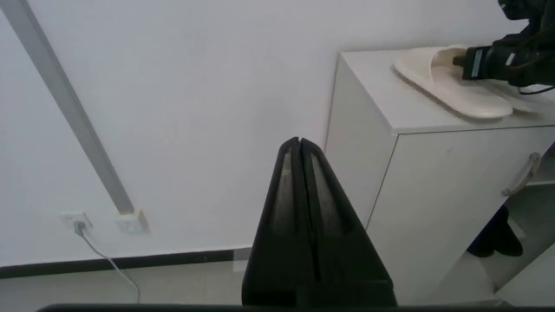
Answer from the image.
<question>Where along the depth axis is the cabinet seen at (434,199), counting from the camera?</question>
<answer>About 42.7 centimeters</answer>
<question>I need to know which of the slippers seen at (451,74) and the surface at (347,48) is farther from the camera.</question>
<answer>The surface at (347,48)</answer>
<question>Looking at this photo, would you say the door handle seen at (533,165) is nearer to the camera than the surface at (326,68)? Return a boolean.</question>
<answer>True</answer>
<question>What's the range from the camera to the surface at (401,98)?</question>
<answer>About 38.4 centimeters</answer>
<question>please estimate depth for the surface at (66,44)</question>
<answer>About 48.2 centimeters</answer>
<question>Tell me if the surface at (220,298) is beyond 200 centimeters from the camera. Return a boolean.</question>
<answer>False</answer>
